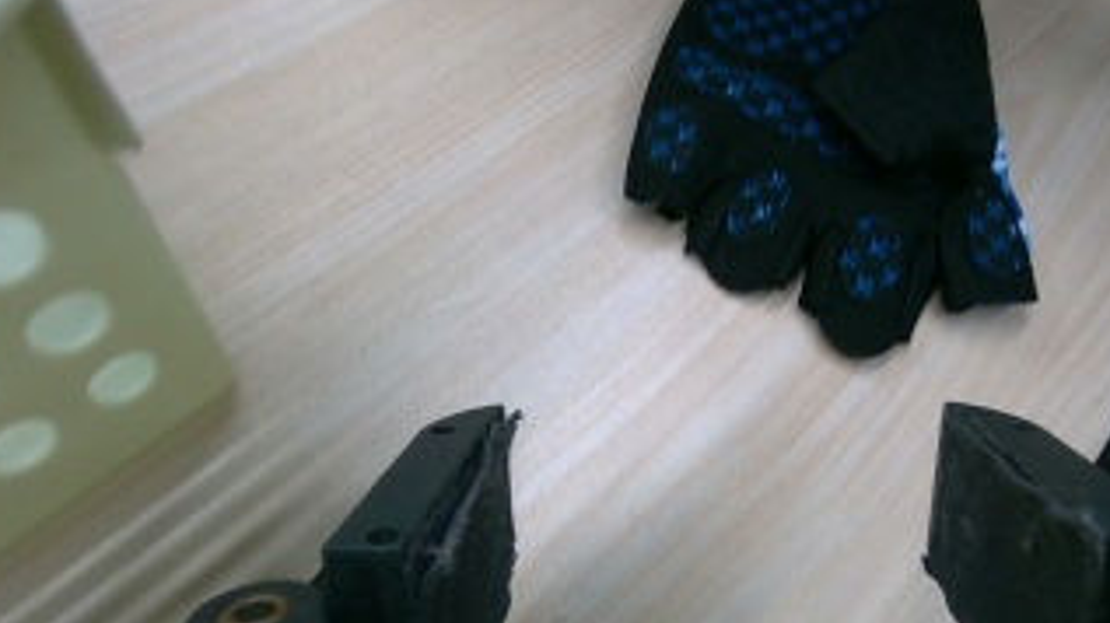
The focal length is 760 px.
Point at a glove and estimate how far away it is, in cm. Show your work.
Position in the image: (817, 152)
Edge pixels: (628, 169), (1003, 169)
Size in pixels = 1003 − 628 = 375 px
Actual size ≈ 8.7 cm
Depth = focal length × actual size / size in pixels = 760 × 8.7 / 375 = 17.6 cm
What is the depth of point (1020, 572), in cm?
7.9
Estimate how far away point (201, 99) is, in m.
0.159
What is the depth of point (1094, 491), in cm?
7.4
